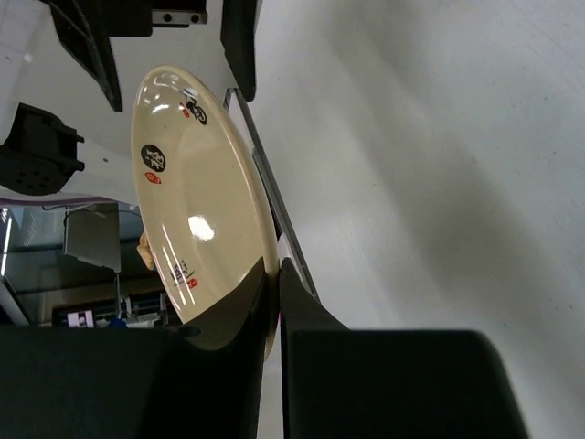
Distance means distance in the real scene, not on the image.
distance the spot at x=322, y=131 and the spot at x=549, y=315
A rough figure will do.
roughly 33 cm
Checking: how far is the spot at x=264, y=207 from my camera right now? A rough figure will do.
roughly 13 cm
How far would I have to move to get from the spot at x=418, y=253 to the spot at x=264, y=207 in a straight line? A rough figure will do.
roughly 24 cm
Tell me how far into the scene the spot at x=443, y=322 sits, measured from the camera. A rough figure will do.
roughly 31 cm
